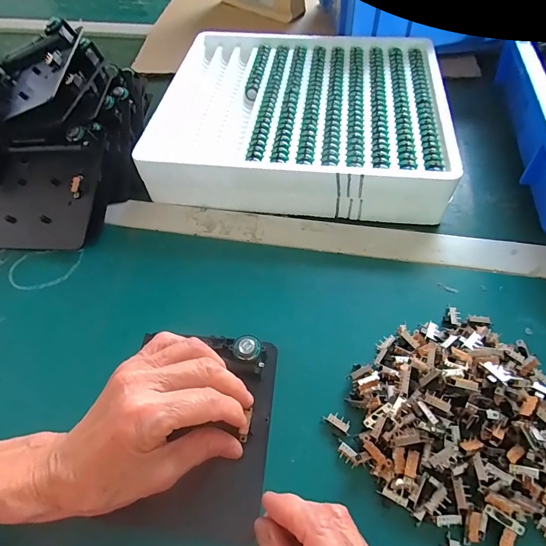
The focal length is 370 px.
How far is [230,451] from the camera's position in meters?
0.24

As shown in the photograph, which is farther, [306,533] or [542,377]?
[542,377]

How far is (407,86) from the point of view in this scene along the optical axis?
0.44 metres

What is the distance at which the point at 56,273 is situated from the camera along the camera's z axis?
0.36m

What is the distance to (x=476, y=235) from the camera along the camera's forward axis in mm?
375

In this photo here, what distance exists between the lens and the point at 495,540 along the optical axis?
0.22 m

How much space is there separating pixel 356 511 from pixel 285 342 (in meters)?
0.13

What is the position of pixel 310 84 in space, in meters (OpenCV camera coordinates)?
(0.046, -0.232, 0.452)

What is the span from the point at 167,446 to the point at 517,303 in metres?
0.30

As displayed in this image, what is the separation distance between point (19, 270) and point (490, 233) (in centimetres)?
47.3

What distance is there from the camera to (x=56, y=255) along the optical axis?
366 mm

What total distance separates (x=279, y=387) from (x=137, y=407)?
120mm

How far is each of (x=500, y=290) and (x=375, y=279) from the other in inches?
4.24

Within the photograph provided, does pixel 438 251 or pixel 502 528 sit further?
pixel 438 251

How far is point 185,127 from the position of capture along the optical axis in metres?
0.40

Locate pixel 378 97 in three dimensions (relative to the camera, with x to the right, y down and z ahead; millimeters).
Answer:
(123, -205, 429)

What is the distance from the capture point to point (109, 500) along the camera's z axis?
7.94 inches

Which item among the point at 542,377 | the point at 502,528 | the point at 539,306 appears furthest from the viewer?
the point at 539,306

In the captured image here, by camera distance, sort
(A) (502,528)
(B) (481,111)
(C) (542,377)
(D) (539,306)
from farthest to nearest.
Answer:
(B) (481,111), (D) (539,306), (C) (542,377), (A) (502,528)

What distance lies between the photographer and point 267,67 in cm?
48.3

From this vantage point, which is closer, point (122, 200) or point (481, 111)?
point (122, 200)

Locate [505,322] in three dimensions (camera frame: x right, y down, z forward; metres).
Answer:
(0.193, 0.041, 0.305)

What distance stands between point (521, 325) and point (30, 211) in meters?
0.48
